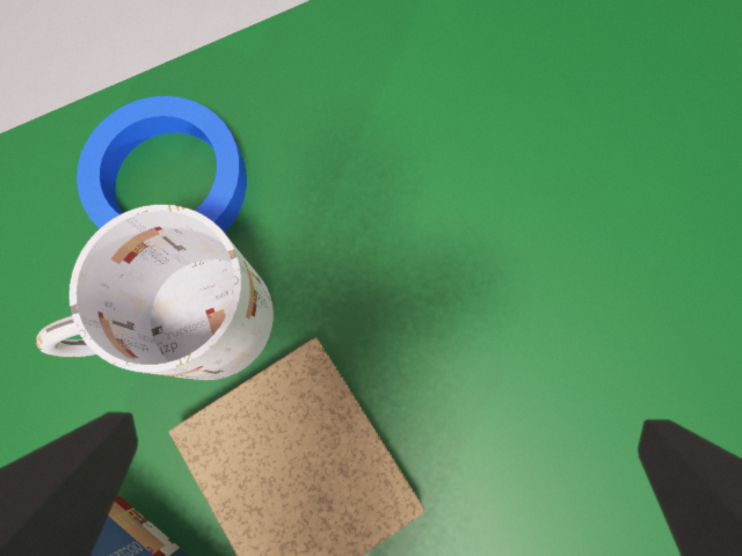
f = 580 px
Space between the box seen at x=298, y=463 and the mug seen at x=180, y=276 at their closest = 1.1 centimeters
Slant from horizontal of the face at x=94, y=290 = 90°
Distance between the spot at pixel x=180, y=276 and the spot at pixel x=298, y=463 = 14.5 centimeters
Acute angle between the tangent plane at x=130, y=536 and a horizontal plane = 90°
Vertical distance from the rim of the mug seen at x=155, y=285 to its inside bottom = 9.5 centimeters
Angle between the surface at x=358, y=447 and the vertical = 90°
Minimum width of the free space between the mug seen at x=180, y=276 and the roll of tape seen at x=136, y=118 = 0.5 centimeters
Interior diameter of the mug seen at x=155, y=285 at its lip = 7.6 centimeters
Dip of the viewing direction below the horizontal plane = 77°
